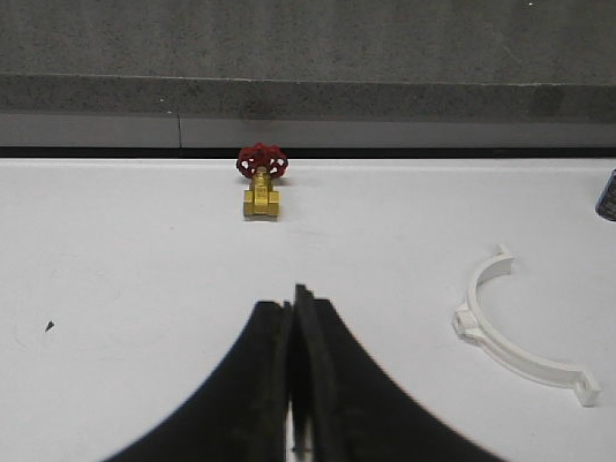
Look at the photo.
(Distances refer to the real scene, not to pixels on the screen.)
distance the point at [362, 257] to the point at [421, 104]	19.2 centimeters
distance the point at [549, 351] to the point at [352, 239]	18.6 centimeters
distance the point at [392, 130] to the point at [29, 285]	38.9 centimeters
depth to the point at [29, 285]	45.8 centimeters
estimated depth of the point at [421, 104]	59.6 centimeters
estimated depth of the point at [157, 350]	41.9 centimeters
